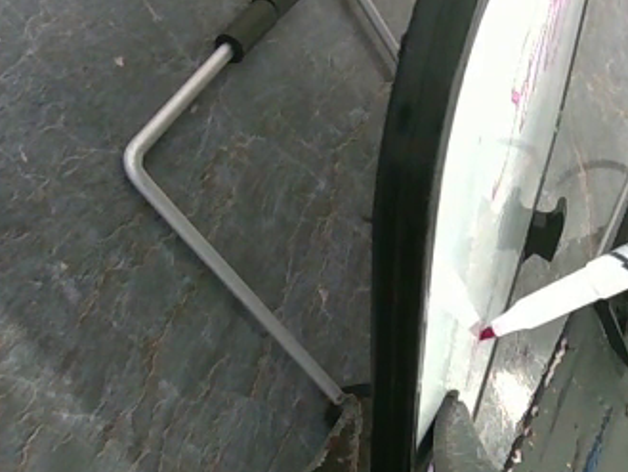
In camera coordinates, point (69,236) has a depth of 197mm.
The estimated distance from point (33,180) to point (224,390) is 75mm.
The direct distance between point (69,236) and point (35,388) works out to 39mm.
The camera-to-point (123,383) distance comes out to 196mm.
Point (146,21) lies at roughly 234mm from the camera.
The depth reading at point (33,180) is 194mm.
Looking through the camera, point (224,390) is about 219mm away.
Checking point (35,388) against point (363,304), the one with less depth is point (35,388).
